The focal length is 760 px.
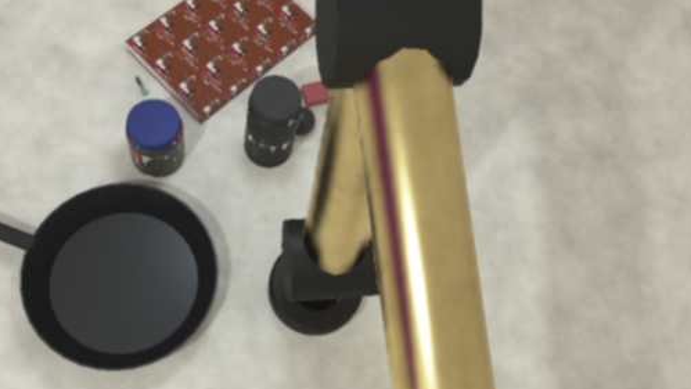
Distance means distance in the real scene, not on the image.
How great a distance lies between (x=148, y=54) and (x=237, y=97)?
139 millimetres

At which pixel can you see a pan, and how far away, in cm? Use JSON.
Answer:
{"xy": [105, 272], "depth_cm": 96.7}

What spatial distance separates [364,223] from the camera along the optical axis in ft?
2.431

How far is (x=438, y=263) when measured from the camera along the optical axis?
51.1 cm

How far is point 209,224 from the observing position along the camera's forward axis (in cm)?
101.7

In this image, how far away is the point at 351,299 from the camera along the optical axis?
97.6cm

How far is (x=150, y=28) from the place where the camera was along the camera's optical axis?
108.4 centimetres

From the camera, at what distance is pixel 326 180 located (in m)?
0.693

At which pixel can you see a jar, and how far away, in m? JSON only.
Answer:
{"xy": [155, 137], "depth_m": 0.938}

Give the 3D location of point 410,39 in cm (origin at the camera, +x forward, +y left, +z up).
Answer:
(51.7, -4.4, 10.6)

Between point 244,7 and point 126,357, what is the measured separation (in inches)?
21.01

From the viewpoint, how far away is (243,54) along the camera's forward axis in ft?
3.587

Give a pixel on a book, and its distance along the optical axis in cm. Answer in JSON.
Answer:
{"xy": [222, 39], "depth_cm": 109.7}

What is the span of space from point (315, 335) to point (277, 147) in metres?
0.250

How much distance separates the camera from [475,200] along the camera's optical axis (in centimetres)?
109.6

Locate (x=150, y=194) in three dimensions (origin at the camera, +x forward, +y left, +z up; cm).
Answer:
(98.1, 25.5, 0.0)
